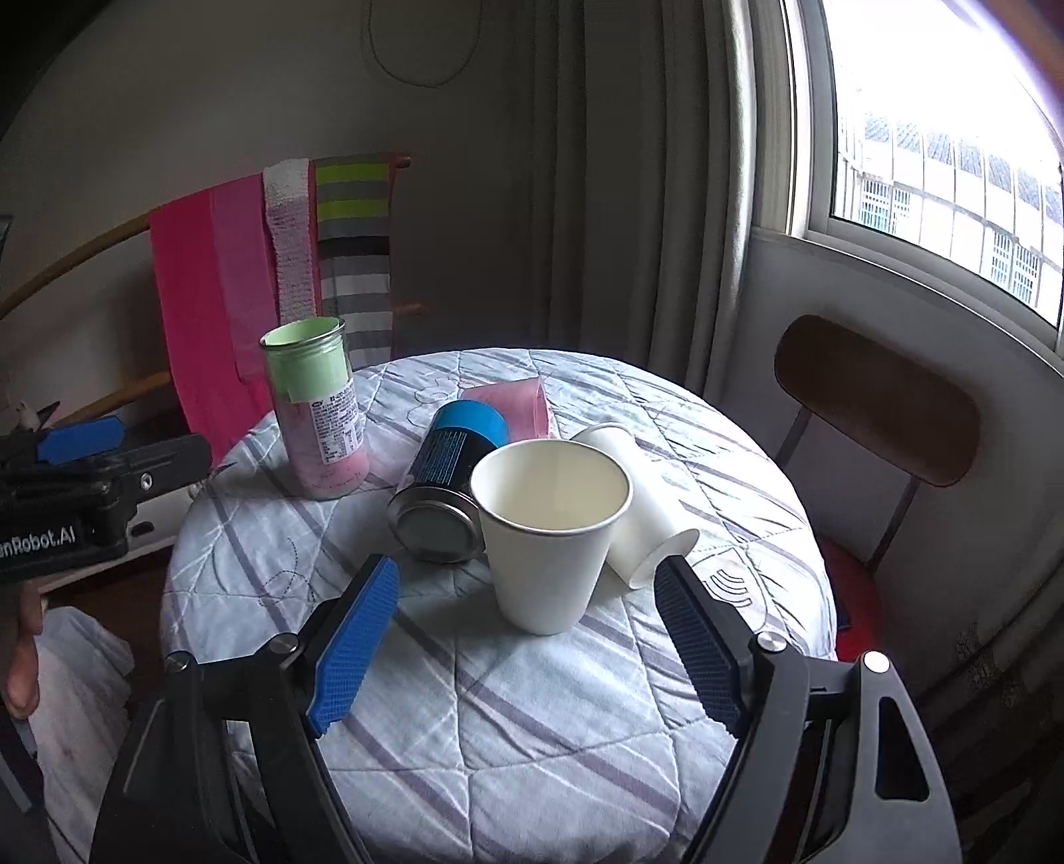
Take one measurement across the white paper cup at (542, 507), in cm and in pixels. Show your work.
Physical size ≈ 9.3 cm
Edge pixels: (500, 609), (570, 441)
Size in pixels = √((570 − 500)² + (609 − 441)²) = 182 px
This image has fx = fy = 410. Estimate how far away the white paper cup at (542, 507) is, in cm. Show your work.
Depth = focal length × physical size / size in pixels = 410 × 9.3 / 182 = 21.0 cm
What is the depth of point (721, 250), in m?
0.677
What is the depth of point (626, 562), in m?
0.209
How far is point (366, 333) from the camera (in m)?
1.035
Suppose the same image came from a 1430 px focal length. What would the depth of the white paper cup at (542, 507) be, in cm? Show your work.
Depth = focal length × physical size / size in pixels = 1430 × 9.3 / 182 = 73.1 cm
